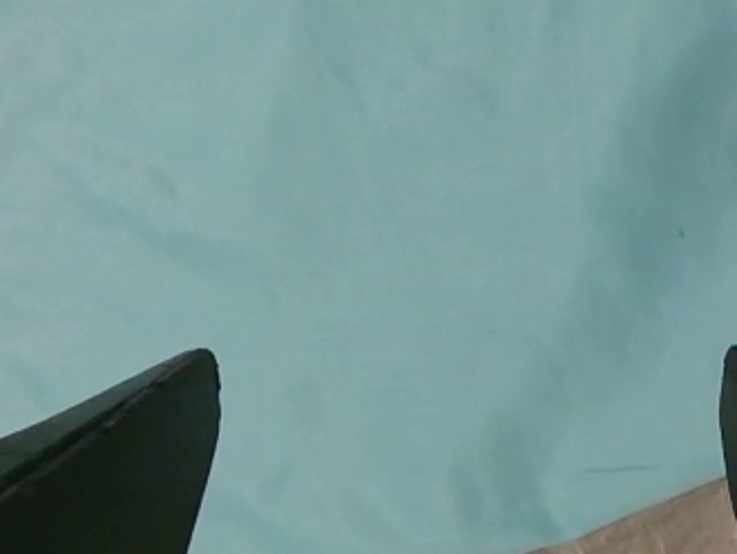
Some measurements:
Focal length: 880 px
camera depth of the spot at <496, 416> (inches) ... 12
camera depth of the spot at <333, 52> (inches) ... 14
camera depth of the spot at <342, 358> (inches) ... 14
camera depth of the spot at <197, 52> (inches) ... 16
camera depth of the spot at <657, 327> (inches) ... 11
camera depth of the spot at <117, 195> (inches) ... 17
